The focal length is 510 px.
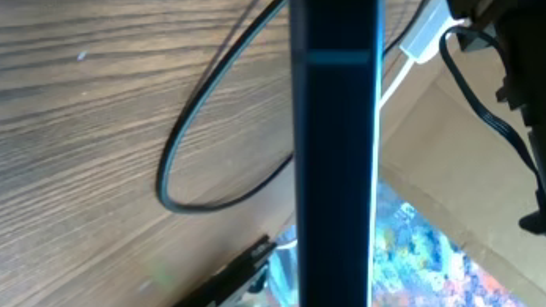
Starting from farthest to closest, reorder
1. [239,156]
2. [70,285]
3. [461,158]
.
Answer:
1. [461,158]
2. [239,156]
3. [70,285]

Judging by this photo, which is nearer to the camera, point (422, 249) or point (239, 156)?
point (239, 156)

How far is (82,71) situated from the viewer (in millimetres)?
165

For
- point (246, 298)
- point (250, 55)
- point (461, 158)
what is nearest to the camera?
point (250, 55)

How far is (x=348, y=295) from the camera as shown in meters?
0.07

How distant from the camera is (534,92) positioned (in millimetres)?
223

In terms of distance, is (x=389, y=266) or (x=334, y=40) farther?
(x=389, y=266)

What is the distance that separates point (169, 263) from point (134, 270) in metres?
0.05

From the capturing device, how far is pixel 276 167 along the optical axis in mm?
429

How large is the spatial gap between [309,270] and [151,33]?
0.433ft

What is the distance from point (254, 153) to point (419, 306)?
2.689 feet

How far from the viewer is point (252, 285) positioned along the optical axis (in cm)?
61.8

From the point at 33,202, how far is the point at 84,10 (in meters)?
0.08

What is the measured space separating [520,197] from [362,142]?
0.89m

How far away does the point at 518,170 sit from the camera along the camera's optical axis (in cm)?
82.8

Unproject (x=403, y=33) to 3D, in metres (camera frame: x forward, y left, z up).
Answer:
(0.441, -0.116, 0.106)

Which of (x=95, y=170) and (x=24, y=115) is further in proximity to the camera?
(x=95, y=170)

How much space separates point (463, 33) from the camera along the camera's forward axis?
27.4 centimetres

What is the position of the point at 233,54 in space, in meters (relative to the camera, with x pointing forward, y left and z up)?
(0.227, 0.016, 0.043)

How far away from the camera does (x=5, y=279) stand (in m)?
0.22

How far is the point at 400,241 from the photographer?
1.02 meters

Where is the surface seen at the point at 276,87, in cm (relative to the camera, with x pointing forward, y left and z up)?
(29.8, -0.3, 3.8)

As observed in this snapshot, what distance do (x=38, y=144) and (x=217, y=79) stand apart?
8.2cm
